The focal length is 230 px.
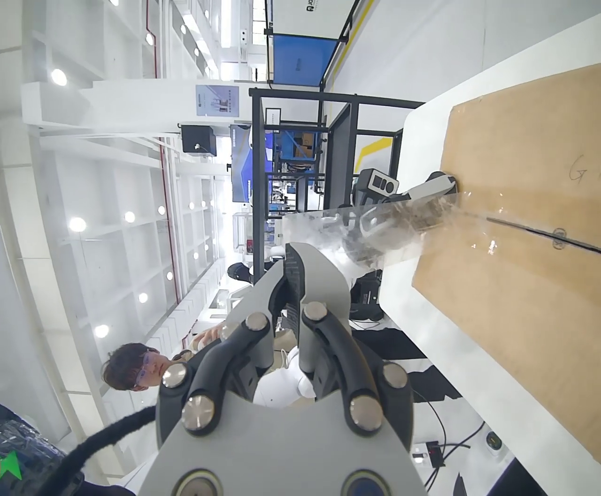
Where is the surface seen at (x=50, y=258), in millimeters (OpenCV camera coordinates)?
(-2446, 70, 2166)

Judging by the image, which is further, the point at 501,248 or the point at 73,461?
the point at 501,248

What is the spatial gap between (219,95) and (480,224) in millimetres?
4194

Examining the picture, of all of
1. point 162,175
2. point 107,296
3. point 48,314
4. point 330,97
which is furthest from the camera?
point 162,175

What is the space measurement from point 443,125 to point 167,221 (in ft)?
15.892

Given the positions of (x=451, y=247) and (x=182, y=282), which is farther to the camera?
(x=182, y=282)

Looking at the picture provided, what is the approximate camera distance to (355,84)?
2.399 metres

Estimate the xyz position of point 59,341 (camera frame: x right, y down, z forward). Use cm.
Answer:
(-255.4, 98.7, 234.4)

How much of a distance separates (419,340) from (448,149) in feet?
1.504

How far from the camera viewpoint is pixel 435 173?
273 millimetres

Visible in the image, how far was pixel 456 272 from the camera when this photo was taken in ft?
0.804

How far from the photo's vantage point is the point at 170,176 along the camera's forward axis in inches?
166.62

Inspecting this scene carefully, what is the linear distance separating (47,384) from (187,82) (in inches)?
168.04

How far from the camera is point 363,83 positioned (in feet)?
7.189

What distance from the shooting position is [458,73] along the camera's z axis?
103.9 centimetres

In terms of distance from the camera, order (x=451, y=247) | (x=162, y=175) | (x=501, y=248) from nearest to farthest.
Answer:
(x=501, y=248) < (x=451, y=247) < (x=162, y=175)

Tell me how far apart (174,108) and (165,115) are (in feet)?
0.551

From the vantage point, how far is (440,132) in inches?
18.83

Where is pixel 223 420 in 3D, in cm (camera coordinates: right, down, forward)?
(-1.7, 4.2, 5.5)

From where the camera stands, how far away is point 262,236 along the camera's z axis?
0.862m

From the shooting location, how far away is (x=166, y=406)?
0.062 metres

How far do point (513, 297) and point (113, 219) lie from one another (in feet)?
13.744

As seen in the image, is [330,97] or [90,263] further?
[90,263]
